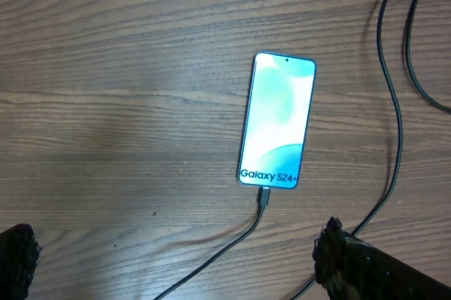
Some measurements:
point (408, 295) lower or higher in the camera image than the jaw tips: lower
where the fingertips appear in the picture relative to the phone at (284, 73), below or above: below
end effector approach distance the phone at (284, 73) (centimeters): 27.7
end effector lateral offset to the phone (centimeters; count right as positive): 12.1
